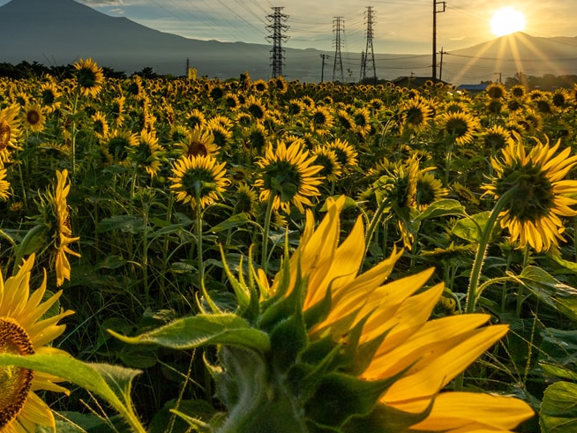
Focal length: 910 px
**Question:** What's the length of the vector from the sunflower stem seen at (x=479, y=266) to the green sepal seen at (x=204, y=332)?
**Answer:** 630 mm

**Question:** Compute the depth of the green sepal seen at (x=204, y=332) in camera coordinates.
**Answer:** 471 mm

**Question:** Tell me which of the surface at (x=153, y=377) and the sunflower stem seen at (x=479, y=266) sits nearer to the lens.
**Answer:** the sunflower stem seen at (x=479, y=266)

